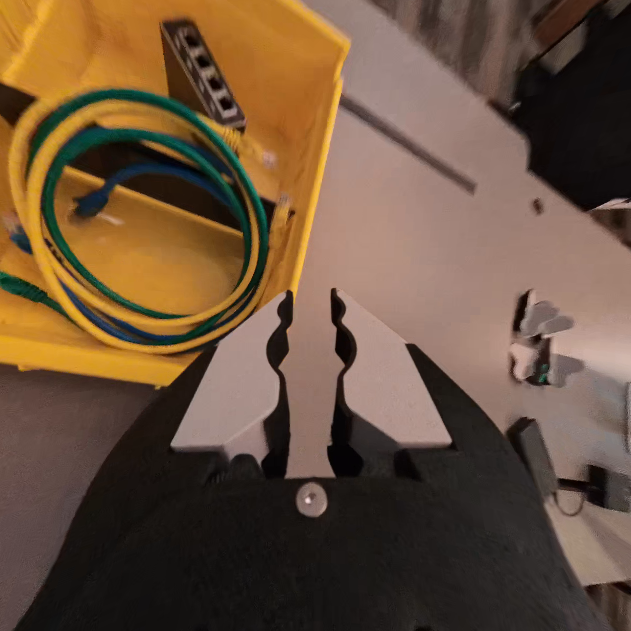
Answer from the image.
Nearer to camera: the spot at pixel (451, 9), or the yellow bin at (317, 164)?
yellow bin at (317, 164)
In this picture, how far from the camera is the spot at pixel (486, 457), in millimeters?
61
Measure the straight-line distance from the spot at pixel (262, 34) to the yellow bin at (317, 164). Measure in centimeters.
12.7
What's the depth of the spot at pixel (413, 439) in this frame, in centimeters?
6.5
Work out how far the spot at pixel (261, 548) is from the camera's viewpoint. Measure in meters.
0.044
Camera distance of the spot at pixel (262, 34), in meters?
0.216
